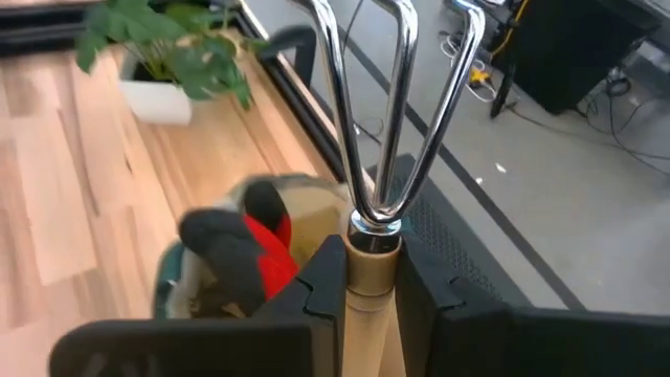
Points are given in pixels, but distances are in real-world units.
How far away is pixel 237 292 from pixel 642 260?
200.2 centimetres

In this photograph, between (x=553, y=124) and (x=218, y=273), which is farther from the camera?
(x=553, y=124)

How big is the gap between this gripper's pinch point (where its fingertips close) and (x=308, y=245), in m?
0.168

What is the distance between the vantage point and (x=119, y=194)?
0.340m

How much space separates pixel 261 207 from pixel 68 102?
33.6 centimetres

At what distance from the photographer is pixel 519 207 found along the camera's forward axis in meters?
1.552

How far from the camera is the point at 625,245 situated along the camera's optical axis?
5.082ft

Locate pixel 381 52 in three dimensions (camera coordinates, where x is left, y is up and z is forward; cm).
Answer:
(-29.4, 81.9, 201.7)

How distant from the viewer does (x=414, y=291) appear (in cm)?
7.5

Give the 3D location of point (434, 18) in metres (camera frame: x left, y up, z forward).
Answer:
(-0.719, 1.202, 2.357)

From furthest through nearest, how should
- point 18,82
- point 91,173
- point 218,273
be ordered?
point 18,82
point 91,173
point 218,273

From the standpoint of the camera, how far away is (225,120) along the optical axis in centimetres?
41.9

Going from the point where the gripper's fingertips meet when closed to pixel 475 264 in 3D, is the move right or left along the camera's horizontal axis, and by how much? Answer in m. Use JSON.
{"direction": "right", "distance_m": 0.230}

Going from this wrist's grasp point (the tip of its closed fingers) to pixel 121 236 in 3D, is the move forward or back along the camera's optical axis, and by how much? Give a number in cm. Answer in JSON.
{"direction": "forward", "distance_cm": 20.9}

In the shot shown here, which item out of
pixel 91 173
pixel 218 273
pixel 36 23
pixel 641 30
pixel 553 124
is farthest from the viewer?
pixel 553 124

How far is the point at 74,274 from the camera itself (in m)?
0.292

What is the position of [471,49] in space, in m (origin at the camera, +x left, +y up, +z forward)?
(-0.034, 0.035, 0.083)

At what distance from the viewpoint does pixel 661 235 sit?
1.627m

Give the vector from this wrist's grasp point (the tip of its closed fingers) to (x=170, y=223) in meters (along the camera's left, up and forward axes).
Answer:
(0.171, -0.014, 0.225)

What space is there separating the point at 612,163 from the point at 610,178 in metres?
0.133

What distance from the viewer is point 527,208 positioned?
1.557 m

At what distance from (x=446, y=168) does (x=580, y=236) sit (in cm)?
67.2

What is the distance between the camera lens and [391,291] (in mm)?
94

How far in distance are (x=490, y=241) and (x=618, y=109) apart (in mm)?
1543

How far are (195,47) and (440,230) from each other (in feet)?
1.520

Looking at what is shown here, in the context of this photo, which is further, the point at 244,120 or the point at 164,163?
the point at 244,120

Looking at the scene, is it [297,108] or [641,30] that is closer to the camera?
[297,108]
